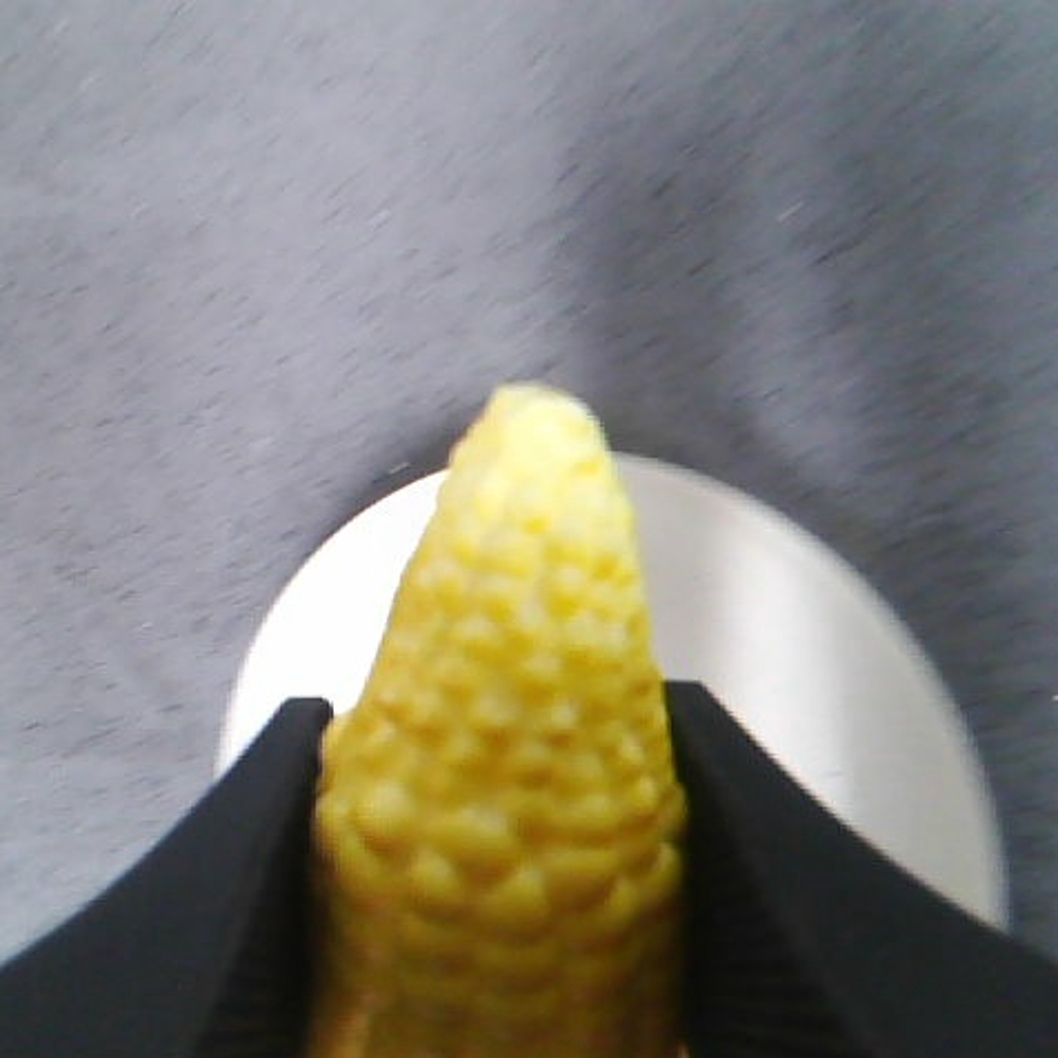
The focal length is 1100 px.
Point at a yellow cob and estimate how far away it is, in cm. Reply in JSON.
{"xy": [498, 823], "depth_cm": 8.8}
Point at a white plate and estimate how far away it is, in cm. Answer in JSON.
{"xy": [765, 616], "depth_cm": 25.7}
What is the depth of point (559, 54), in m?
0.30
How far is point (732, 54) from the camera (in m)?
0.28
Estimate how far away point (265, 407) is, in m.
0.33
